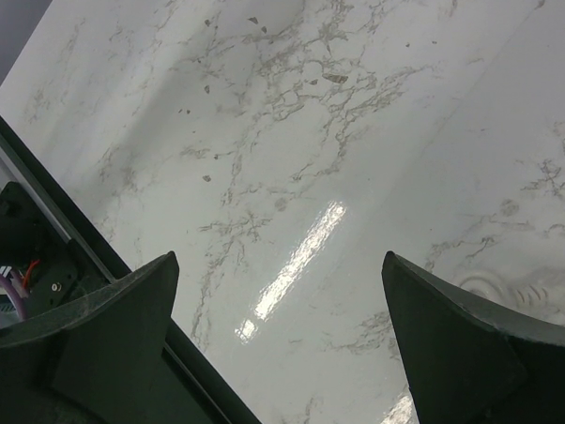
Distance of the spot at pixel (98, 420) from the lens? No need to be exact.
Around 87 millimetres

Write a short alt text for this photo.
Two dark gripper fingers above a glossy white surface with grey marble-like veins.

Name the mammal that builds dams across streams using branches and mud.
The beaver

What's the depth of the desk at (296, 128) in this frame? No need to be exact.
Around 366 millimetres

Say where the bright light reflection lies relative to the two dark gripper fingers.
The bright elongated reflection lies on the surface between the two dark fingers.

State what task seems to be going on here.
The gripper is held open over a mostly bare marble-patterned surface, with no clear task visible.

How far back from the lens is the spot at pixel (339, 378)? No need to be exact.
Around 315 millimetres

